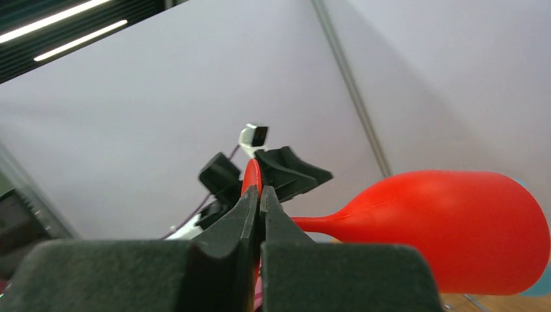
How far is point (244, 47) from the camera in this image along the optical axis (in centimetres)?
89.5

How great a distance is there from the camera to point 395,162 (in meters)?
1.065

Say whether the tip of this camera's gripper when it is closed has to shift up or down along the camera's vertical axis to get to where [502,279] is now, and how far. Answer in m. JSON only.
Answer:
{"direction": "down", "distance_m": 0.051}

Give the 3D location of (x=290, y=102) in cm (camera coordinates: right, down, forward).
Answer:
(6.0, -18.2, 97.7)

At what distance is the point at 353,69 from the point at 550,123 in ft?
1.822

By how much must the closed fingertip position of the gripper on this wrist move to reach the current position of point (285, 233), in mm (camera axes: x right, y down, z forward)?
(10, 4, -66)

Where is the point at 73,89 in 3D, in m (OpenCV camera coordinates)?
(-0.542, -0.176, 0.750)

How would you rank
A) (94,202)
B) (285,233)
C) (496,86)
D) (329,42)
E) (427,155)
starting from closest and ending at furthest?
1. (285,233)
2. (496,86)
3. (94,202)
4. (427,155)
5. (329,42)

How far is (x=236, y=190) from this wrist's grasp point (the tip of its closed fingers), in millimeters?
409

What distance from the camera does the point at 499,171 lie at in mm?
710

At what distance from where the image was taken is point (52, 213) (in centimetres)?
76.9

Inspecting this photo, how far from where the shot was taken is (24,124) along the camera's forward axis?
723 millimetres

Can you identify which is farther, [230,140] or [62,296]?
[230,140]

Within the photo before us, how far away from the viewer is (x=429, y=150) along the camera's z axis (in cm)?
88.1

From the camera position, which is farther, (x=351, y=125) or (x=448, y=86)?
(x=351, y=125)

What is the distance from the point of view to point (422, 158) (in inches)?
36.52

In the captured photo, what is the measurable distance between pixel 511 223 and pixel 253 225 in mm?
152

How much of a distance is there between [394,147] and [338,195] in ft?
0.899

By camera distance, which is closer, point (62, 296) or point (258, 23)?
point (62, 296)

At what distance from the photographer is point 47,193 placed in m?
0.760

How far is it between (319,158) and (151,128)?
1.922ft

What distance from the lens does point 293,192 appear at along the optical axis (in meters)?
0.461

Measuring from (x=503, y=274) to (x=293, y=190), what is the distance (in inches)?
12.60

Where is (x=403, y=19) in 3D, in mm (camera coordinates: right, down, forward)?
(336, -346, 711)

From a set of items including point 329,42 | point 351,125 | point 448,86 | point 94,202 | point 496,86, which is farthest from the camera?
point 351,125

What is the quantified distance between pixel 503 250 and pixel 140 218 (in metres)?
0.893

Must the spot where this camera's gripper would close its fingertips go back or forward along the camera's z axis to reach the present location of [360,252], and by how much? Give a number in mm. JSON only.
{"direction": "back", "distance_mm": 116}
